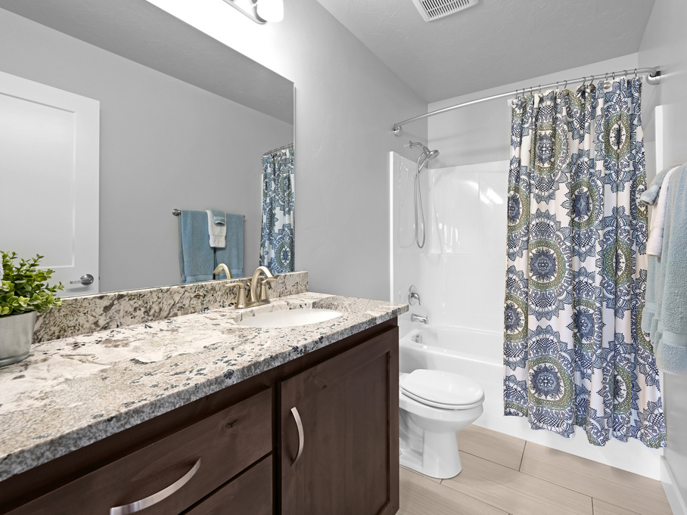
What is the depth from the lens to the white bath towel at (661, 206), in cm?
124.7
